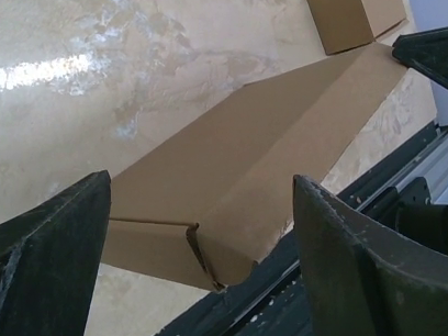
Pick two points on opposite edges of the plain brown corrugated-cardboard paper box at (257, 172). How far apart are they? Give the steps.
Actual size ≈ 20.4 cm
Endpoints: (124, 267), (404, 68)
Size in the image = √((404 − 124)² + (267 − 68)²) = 344 px
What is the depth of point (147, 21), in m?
0.33
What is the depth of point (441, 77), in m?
0.27
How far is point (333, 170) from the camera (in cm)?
46.7
